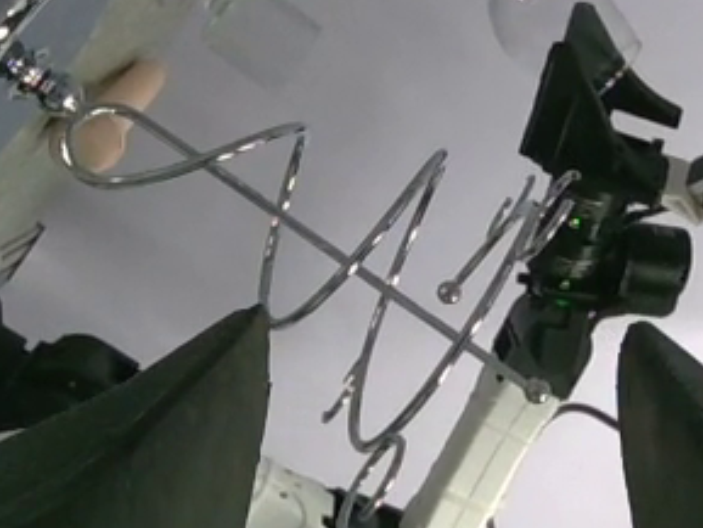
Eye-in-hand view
Q1. Estimate the distance between the camera and pixel x=412, y=261. A rough figure will do.
A1. 1089 millimetres

Q2. Estimate the distance between the camera and pixel x=689, y=142. A rough figure will do.
A2. 1093 millimetres

Q3. Estimate the distance between the camera and pixel x=687, y=390. A rough figure will do.
A3. 105 millimetres

Q4. Estimate the distance between the camera and pixel x=553, y=495. A rough figure will do.
A4. 1181 millimetres

